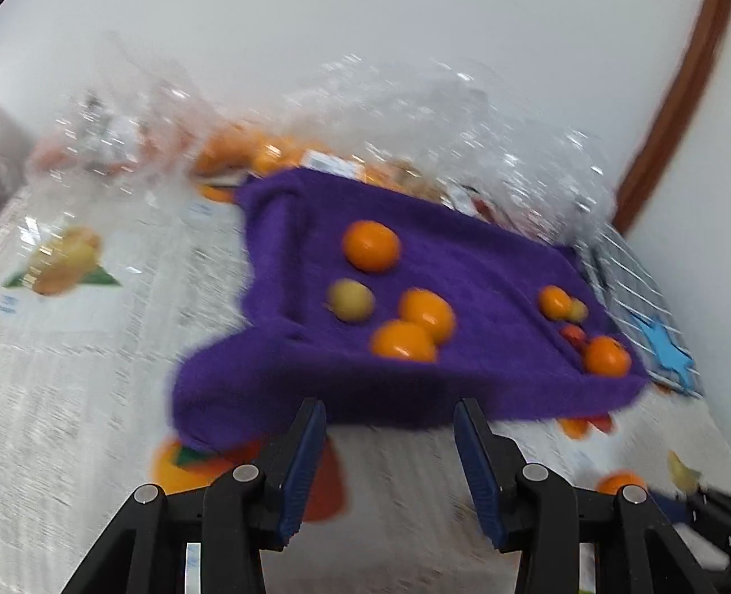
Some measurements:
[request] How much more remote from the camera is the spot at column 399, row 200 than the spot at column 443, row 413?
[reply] About 0.15 m.
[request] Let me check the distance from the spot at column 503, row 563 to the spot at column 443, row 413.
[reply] About 0.09 m.
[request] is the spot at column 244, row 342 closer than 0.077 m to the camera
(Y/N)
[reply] N.
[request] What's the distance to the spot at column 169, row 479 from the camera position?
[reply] About 0.11 m.
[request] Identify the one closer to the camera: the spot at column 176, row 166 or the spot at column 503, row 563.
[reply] The spot at column 503, row 563.
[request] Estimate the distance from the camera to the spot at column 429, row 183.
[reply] About 0.38 m.
